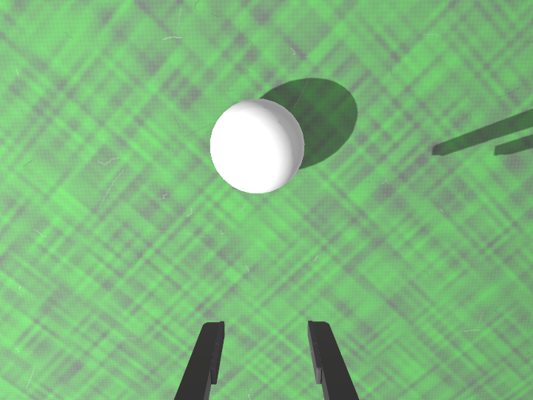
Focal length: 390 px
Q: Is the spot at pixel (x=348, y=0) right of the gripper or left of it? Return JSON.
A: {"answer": "right"}
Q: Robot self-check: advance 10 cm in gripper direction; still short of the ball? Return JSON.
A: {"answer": false}
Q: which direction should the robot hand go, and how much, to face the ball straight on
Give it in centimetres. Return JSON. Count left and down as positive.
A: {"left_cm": 0.3, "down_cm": -4.3}
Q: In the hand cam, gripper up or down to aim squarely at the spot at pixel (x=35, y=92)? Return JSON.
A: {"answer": "up"}
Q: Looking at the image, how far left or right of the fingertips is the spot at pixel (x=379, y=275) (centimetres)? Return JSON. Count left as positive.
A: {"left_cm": -6.3}
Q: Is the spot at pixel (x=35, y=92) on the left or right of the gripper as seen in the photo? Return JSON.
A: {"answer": "left"}
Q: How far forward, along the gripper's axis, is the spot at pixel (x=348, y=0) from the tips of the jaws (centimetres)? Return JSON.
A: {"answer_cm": 10.2}
